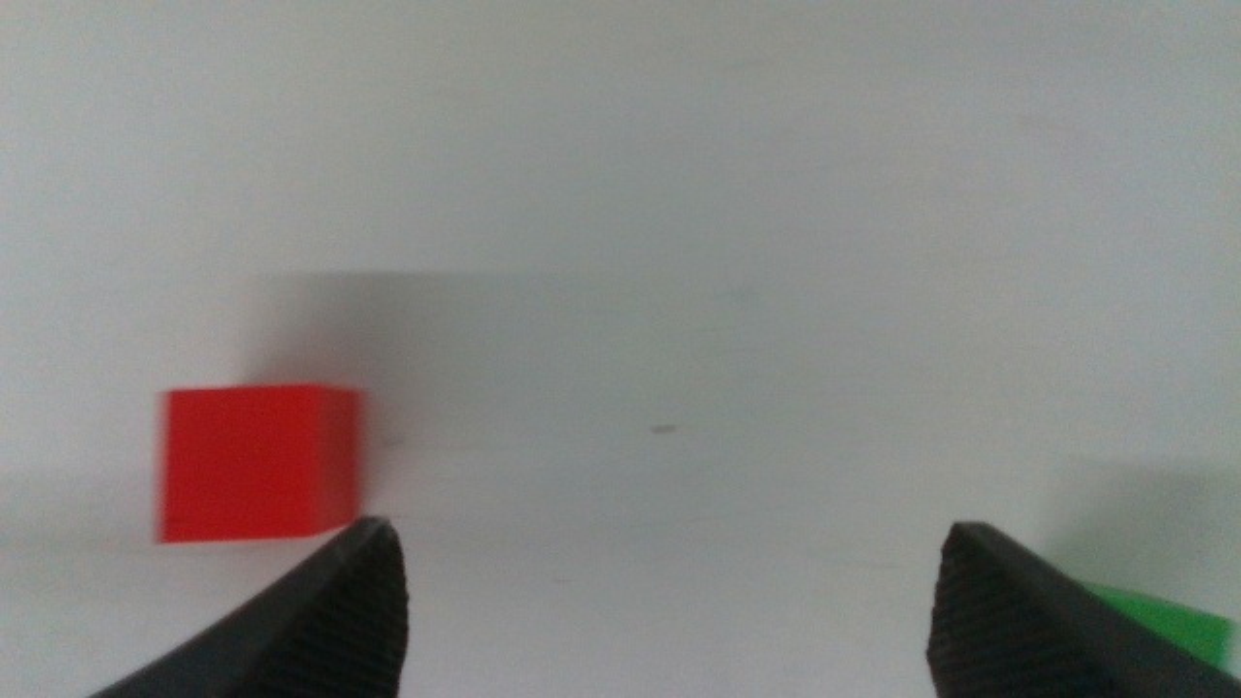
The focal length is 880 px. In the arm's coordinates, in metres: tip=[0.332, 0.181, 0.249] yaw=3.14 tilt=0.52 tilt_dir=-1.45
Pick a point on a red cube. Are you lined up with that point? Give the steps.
Red cube: at (260, 439)
Where the gripper would land: (679, 523)
Gap right in the image ~ -0.131 m
Gap up in the image ~ 0.028 m
Image right, in the arm's axes = (cos(yaw), sin(yaw)) = (cos(3.14), sin(3.14)) = (-1.000, 0.002)
Image up, in the arm's axes = (-sin(yaw), cos(yaw)) = (-0.002, -1.000)
Move = gap right * image right + gap up * image up = -0.131 * (-1.000, 0.002) + 0.028 * (-0.002, -1.000) = (0.131, -0.028) m
New position = tip + move = (0.332, 0.181) + (0.131, -0.028) = (0.463, 0.153) m
Length of the move = sqrt(0.131**2 + (-0.028)**2) = 0.134 m
Lined up (within 0.02 m)? 0.134 >= 0.02, so no
